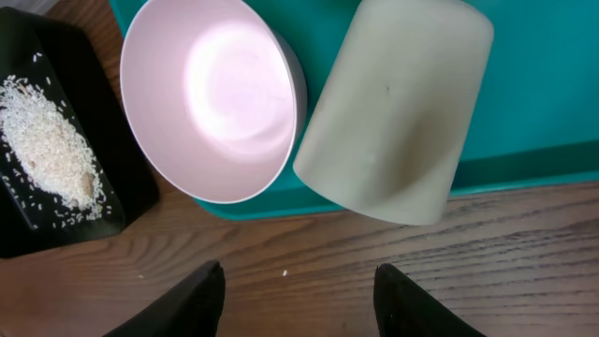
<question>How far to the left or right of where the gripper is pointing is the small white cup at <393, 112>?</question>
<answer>1.4in to the right</answer>
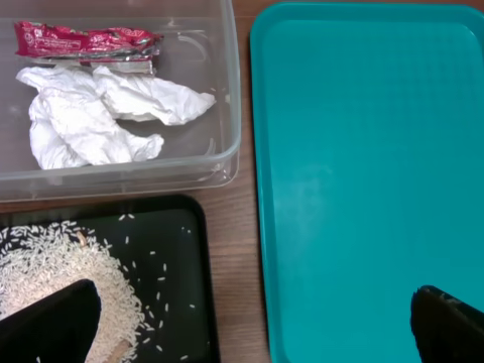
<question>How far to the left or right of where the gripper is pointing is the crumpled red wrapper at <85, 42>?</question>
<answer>6.3in to the left</answer>
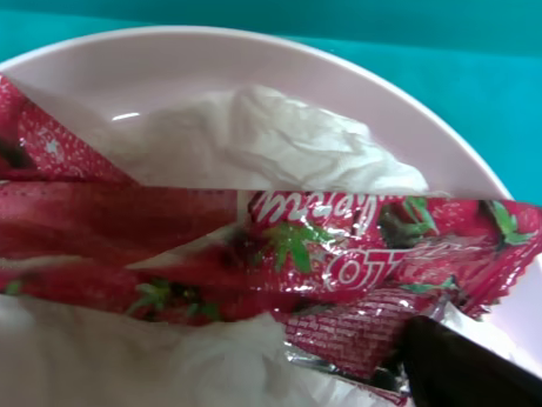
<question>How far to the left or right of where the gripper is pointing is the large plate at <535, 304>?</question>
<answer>3.0in to the right</answer>
